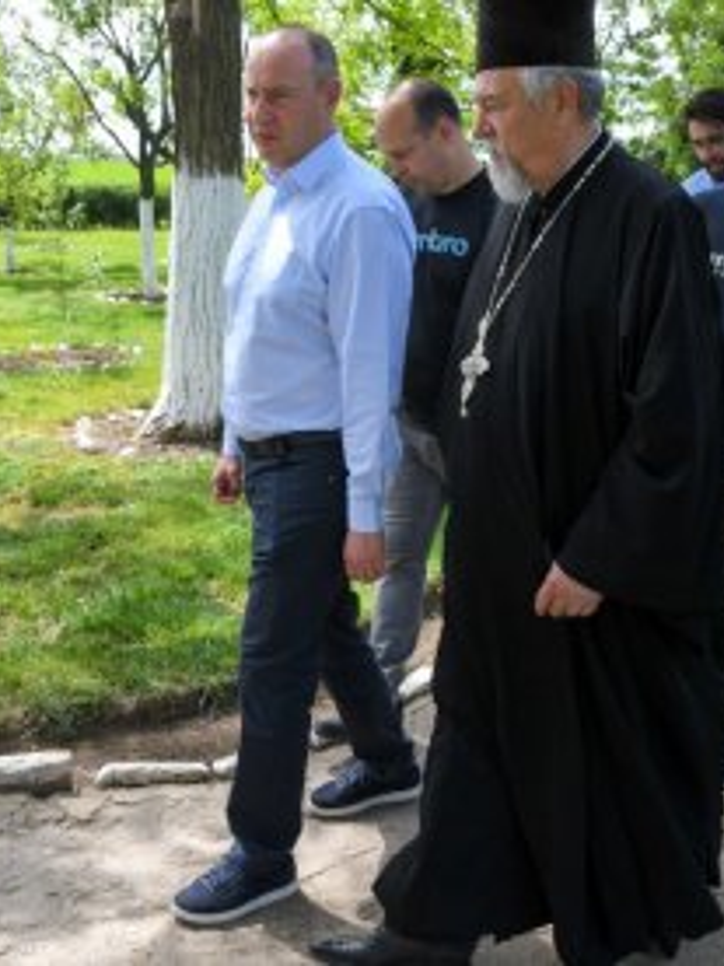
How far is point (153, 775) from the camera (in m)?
4.324
